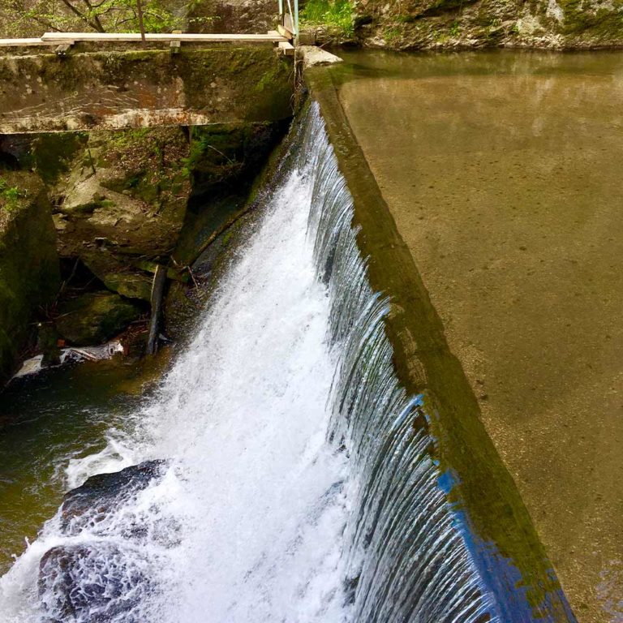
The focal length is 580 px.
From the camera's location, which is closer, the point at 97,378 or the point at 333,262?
the point at 333,262

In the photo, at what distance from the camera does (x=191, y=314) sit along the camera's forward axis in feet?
22.8

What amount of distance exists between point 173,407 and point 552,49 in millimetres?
6518

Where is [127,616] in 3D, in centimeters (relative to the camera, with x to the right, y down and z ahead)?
(-133, 221, 422)

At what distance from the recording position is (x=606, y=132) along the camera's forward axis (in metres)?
5.18

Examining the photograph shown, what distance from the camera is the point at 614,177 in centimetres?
449

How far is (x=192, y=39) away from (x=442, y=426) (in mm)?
5477

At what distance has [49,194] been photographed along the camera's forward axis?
8.39 m

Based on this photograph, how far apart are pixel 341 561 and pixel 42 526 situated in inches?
120

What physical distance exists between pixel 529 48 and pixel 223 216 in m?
4.60

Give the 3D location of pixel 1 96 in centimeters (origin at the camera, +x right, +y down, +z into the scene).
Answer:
(-321, -222, 605)

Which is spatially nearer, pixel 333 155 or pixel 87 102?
pixel 333 155

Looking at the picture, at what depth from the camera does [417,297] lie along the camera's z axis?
331 centimetres

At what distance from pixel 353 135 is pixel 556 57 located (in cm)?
381

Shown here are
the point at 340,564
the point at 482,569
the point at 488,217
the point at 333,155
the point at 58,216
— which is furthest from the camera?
the point at 58,216

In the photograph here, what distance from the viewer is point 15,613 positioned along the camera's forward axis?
4355 millimetres

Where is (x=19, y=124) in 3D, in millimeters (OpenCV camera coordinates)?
(-3106, -1986, 6199)

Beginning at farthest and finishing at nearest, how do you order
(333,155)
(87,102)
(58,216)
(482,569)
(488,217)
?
(58,216)
(87,102)
(333,155)
(488,217)
(482,569)

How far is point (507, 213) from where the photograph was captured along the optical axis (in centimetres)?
414

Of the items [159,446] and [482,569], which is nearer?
[482,569]

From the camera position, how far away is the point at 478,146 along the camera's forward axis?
502 cm

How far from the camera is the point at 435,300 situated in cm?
332

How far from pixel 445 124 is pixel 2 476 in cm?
533
